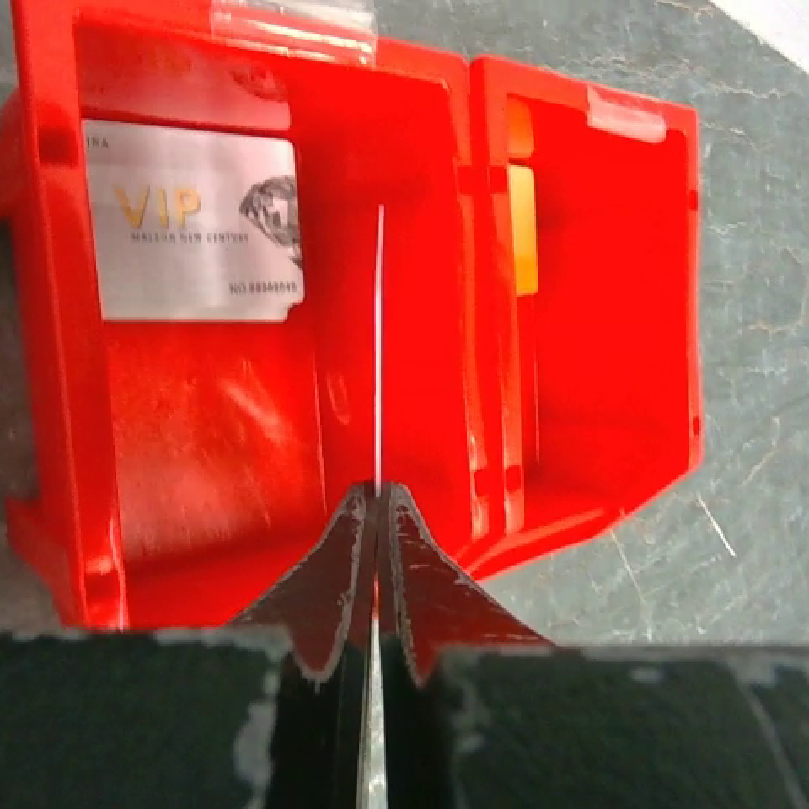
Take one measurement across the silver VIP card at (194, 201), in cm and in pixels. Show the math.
True size: about 5.7 cm
Opposite edges: (194, 130), (194, 321)
Apparent size = 321 - 130 = 191 px
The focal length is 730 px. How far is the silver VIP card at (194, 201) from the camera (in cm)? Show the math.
Depth = focal length * true size / apparent size = 730 * 5.7 / 191 = 21.8 cm
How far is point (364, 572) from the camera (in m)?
0.096
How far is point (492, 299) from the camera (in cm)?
21.3
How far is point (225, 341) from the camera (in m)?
0.245
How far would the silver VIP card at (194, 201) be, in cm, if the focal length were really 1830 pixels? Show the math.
Depth = focal length * true size / apparent size = 1830 * 5.7 / 191 = 54.6 cm
